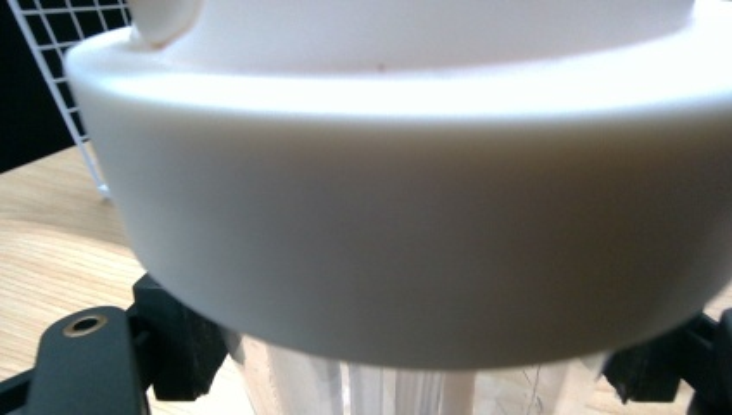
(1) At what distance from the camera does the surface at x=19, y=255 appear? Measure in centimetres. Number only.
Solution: 31.0
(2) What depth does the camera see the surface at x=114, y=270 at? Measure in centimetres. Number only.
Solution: 28.2
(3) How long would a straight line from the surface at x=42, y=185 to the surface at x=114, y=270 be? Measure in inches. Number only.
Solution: 9.2
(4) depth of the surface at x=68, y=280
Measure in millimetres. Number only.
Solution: 276
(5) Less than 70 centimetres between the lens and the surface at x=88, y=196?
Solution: Yes.
